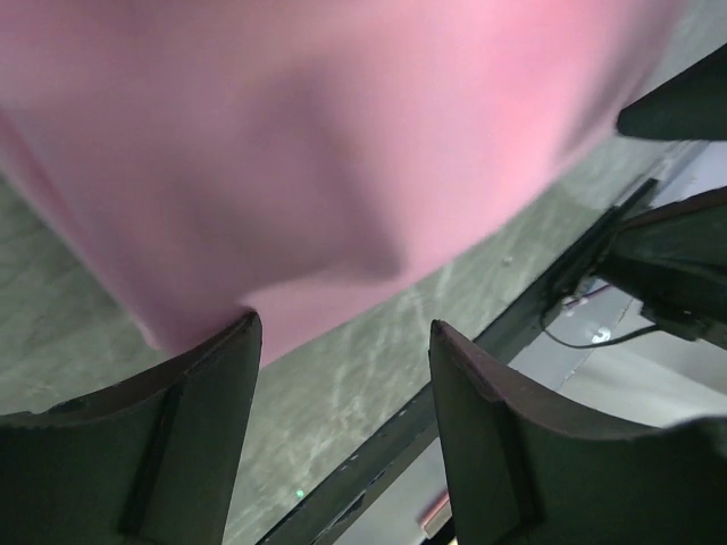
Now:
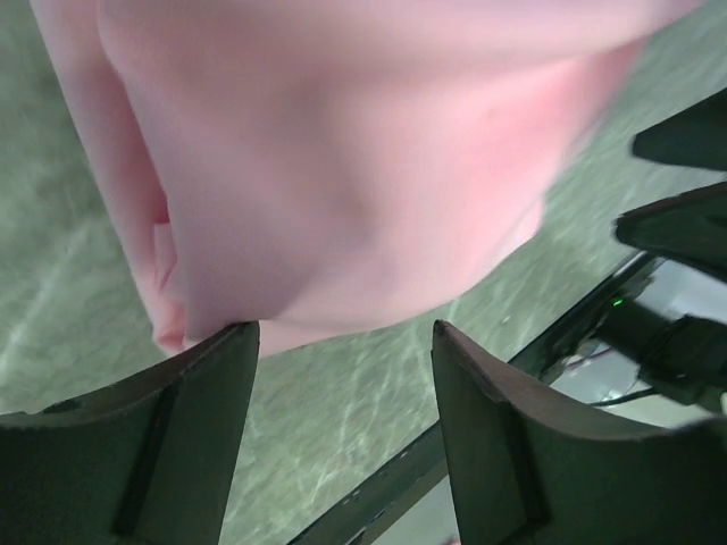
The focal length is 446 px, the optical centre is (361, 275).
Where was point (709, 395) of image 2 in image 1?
[715, 331]
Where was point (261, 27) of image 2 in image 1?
out of view
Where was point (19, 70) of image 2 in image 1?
out of view
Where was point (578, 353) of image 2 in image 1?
[577, 292]
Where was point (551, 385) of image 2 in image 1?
[548, 327]
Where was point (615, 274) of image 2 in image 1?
[616, 204]
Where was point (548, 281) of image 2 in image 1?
[551, 214]
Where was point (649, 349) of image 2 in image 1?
[654, 283]
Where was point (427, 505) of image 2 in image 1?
[426, 459]
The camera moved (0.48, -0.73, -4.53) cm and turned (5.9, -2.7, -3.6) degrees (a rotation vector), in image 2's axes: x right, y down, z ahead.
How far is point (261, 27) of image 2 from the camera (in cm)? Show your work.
Same point in image 1: out of view, so can't triangulate
Depth: about 12.2 cm
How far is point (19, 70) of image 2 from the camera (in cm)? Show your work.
Same point in image 1: out of view, so can't triangulate
Depth: about 11.6 cm
